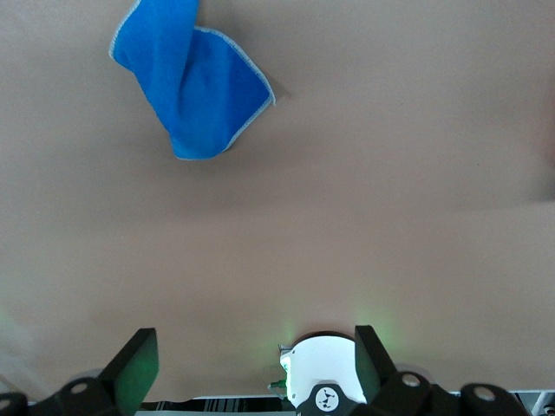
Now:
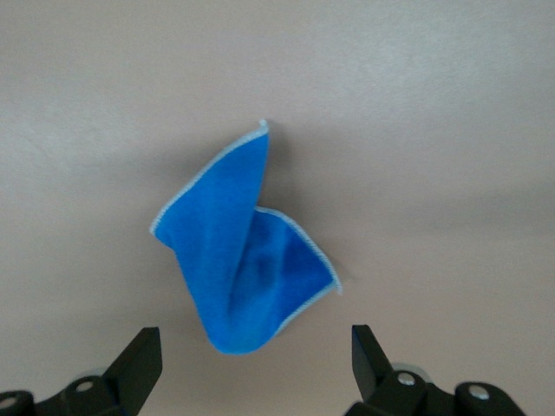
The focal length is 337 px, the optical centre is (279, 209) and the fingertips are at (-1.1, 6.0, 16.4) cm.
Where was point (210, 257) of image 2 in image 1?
[160, 64]
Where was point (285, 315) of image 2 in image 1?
[235, 130]
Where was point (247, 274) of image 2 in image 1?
[194, 83]
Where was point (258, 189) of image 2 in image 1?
[195, 4]
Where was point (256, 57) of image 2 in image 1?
out of view
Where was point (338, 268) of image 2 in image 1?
[274, 85]
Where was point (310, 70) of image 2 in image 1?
out of view
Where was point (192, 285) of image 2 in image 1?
[149, 94]
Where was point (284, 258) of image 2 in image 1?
[229, 78]
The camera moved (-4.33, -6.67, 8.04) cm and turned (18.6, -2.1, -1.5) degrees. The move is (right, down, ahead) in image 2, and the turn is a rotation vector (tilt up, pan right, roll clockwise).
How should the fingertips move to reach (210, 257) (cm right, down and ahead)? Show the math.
In image 1: (160, 64)
Lens distortion: small
With the camera's turn undone = (160, 64) rotated by (-18.6, 2.1, 1.5) degrees = (185, 180)
Shift in y = 180 - 257 = -77 px
Pixels from centre = 180 - 209 = -29 px
Depth = (focal length * move down - pixels from centre * move ahead) / shift = (337 * (-6.67) - (-29) * 8.04) / (-77) = (-2247.79 - (-233.16)) / (-77) = -2014.63 / (-77) = 26.2 cm
Right of the camera = (x - centre x) * depth / focal length = (210 - 279) * 26.2 / 337 = -5.4 cm
Down from the camera = (y - centre y) * depth / focal length = (257 - 209) * 26.2 / 337 = 3.7 cm
Offset = (right, down, depth) - fingertips = (-5.4, 3.7, 26.2) - (-1.1, 6.0, 16.4) = (-4.3, -2.3, 9.8) cm
If I closed now, would that point be between the fingertips? no
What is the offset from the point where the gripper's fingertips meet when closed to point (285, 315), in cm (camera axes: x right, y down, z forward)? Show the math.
In image 1: (235, 130)
Lens distortion: small
With the camera's turn undone = (235, 130) rotated by (-18.6, 2.1, 1.5) degrees = (249, 240)
Shift in y = 240 - 315 = -75 px
Pixels from centre = 240 - 209 = 31 px
Depth = (focal length * move down - pixels from centre * move ahead) / shift = (337 * (-6.67) - 31 * 8.04) / (-75) = (-2247.79 - 249.24) / (-75) = -2497.03 / (-75) = 33.3 cm
Right of the camera = (x - centre x) * depth / focal length = (285 - 279) * 33.3 / 337 = 0.6 cm
Down from the camera = (y - centre y) * depth / focal length = (315 - 209) * 33.3 / 337 = 10.5 cm
Offset = (right, down, depth) - fingertips = (0.6, 10.5, 33.3) - (-1.1, 6.0, 16.4) = (1.7, 4.5, 16.9) cm
If I closed now, would that point be between the fingertips? no
